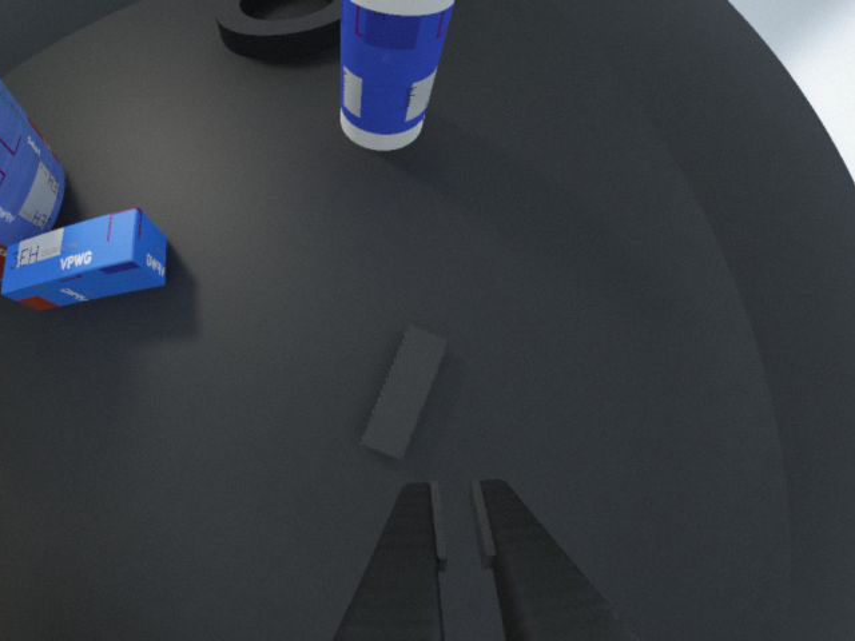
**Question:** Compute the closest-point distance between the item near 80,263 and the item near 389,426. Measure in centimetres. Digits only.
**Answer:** 12.9

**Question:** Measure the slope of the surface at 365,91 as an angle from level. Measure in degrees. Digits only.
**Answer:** 90

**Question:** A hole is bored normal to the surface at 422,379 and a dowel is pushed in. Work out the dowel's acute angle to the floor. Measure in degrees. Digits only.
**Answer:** 90

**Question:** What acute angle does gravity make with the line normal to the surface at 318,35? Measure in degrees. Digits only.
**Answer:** 89

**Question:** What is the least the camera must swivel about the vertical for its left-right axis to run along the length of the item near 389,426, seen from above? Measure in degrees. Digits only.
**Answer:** 69

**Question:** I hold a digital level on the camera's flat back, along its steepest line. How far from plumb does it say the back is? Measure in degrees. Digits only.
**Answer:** 73

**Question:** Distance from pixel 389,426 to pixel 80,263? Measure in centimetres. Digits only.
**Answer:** 16.9

